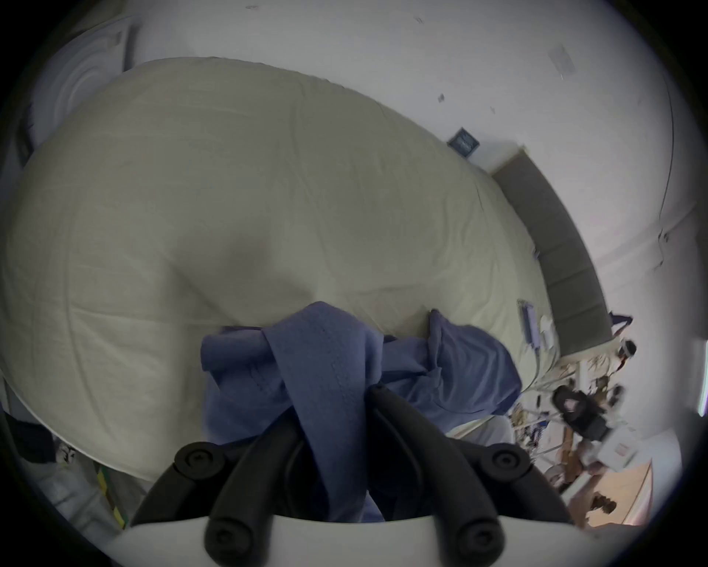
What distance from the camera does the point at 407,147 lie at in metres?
0.518

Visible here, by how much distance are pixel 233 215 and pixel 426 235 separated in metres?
0.319

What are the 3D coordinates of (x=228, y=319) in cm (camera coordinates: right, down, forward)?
(-11.9, 3.3, 17.4)

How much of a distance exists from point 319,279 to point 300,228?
71 millimetres

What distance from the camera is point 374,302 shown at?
25.8cm

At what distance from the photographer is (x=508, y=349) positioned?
1.250 feet

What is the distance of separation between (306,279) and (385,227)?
0.161 meters

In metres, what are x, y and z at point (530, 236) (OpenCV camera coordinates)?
(0.896, -0.243, 0.802)

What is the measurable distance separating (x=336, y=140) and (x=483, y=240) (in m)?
0.455

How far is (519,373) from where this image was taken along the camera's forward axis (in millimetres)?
378

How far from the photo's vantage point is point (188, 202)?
0.611 ft

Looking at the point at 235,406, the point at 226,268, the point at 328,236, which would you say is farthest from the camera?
the point at 328,236

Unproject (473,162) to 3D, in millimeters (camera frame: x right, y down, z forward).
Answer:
(763, -780, 1053)

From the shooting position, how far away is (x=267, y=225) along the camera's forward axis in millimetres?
228

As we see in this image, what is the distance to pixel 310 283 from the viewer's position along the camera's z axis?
0.228m

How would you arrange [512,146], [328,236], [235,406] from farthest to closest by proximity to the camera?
[512,146] → [328,236] → [235,406]

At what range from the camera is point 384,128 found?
1.685ft

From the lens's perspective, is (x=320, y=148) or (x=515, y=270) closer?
(x=320, y=148)

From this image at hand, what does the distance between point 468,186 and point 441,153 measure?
0.579ft

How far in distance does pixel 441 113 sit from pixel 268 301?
1.204 meters

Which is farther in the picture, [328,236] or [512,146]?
[512,146]

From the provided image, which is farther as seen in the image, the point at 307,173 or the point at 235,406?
the point at 307,173

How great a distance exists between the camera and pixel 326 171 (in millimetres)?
308
